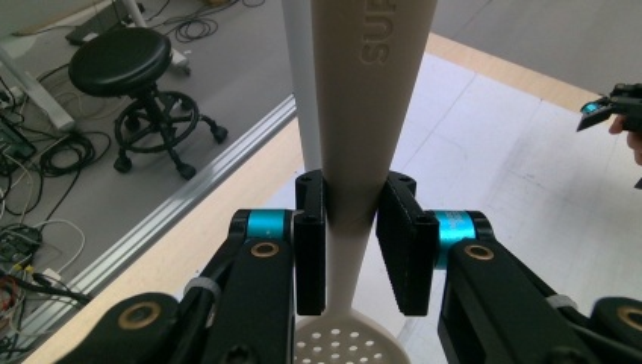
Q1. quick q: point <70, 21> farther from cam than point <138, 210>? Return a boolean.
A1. True

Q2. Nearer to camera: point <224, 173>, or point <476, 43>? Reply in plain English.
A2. Point <224, 173> is nearer the lens.

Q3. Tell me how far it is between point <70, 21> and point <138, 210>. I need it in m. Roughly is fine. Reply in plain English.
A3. approx 1.6 m

